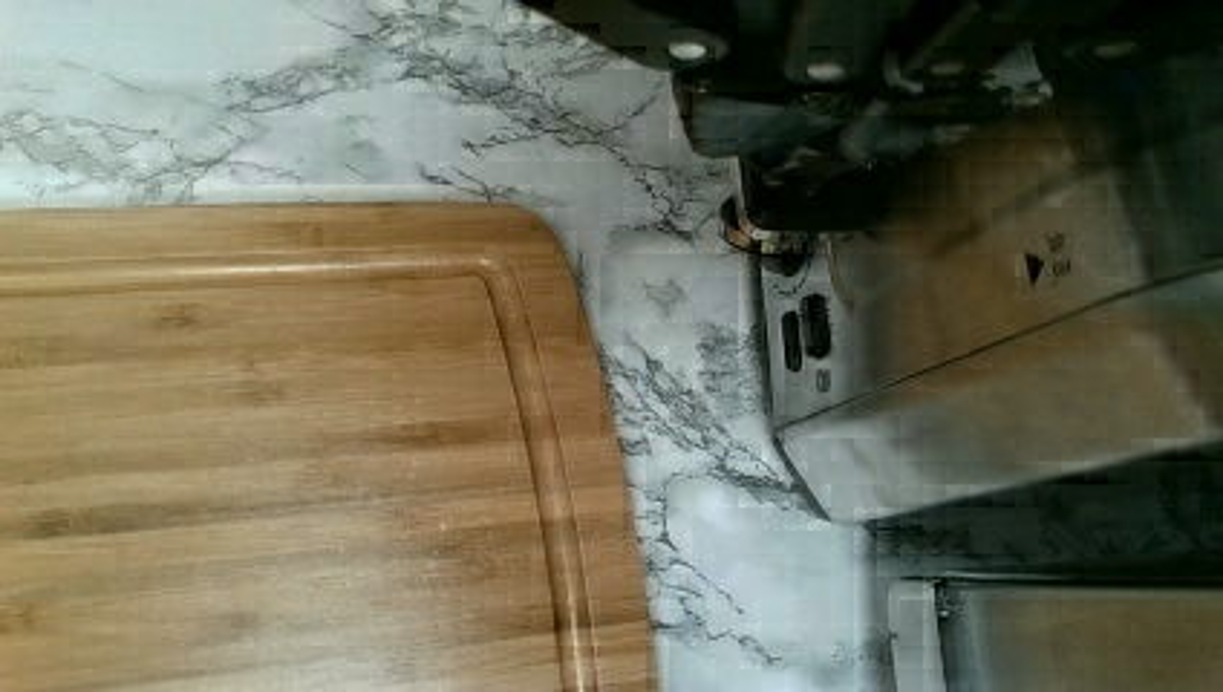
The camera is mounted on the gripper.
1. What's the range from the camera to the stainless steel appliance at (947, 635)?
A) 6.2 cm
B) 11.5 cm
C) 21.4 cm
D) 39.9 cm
C) 21.4 cm
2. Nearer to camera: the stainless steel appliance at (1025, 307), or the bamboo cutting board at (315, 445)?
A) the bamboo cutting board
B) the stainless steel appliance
B) the stainless steel appliance
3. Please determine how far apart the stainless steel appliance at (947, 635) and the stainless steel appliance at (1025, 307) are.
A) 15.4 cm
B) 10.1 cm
B) 10.1 cm
